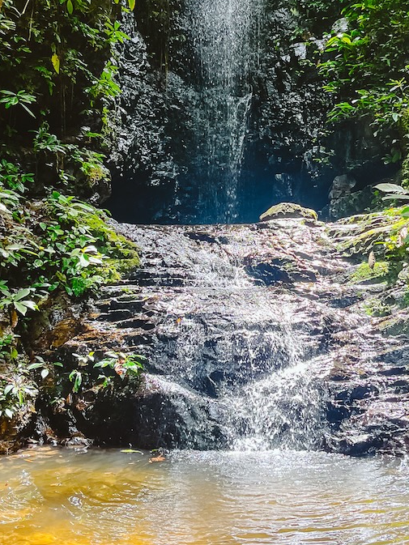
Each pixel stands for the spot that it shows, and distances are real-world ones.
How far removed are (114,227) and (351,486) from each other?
4510mm

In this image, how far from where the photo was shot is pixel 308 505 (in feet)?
11.4

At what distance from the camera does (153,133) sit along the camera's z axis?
10157mm

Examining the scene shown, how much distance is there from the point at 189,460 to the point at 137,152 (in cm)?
642

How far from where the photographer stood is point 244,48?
10.7 m

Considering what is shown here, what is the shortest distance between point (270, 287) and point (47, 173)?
304cm

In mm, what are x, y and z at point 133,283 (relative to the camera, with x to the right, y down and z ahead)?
(-812, 107, 6449)

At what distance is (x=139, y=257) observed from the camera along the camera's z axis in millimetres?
6879

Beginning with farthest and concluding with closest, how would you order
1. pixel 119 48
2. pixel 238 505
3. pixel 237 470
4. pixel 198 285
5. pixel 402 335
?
pixel 119 48, pixel 198 285, pixel 402 335, pixel 237 470, pixel 238 505

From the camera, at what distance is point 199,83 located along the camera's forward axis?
10683mm

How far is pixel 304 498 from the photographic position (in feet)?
11.9

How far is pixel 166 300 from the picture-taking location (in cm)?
622

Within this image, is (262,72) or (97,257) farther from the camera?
(262,72)

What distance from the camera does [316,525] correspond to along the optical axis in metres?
3.14

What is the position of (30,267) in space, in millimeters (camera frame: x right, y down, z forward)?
(-1767, -75, 5767)

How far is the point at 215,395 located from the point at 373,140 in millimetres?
4916

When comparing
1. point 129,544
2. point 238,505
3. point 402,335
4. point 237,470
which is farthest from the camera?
point 402,335

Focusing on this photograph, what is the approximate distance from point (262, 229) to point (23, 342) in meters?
3.78

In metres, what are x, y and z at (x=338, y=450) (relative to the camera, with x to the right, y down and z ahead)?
(1.14, 1.49, 4.72)

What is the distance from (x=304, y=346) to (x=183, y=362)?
1.27m

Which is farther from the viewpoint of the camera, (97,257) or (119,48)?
(119,48)

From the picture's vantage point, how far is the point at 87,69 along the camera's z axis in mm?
6900

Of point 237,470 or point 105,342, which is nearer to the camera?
point 237,470
